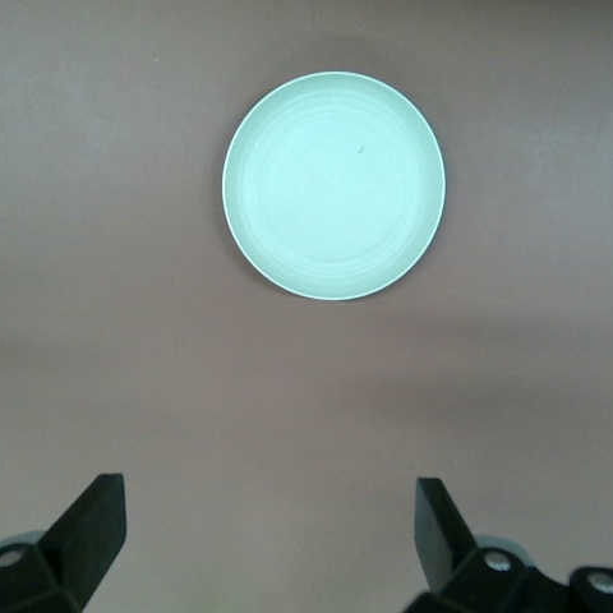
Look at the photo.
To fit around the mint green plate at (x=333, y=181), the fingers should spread 9 in.
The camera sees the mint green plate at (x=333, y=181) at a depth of 20 in.
